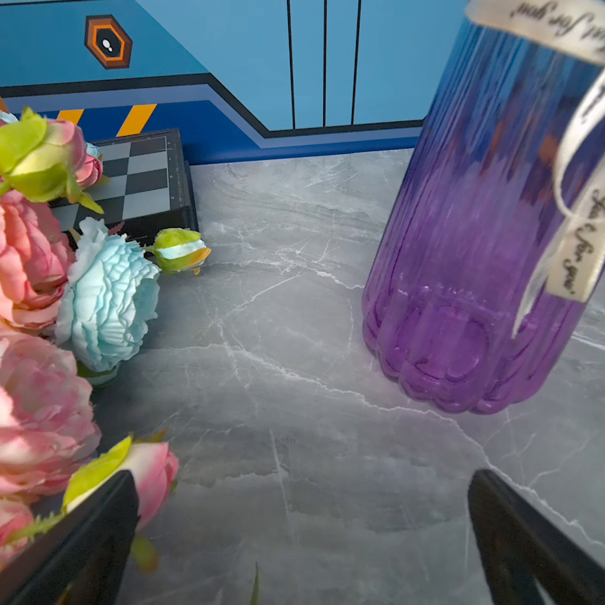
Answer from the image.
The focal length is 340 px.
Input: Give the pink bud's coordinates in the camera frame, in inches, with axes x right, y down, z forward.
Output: -1.8, 2.1, 4.2
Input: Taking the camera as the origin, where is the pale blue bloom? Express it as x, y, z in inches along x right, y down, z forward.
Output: -3.5, 0.1, 6.3
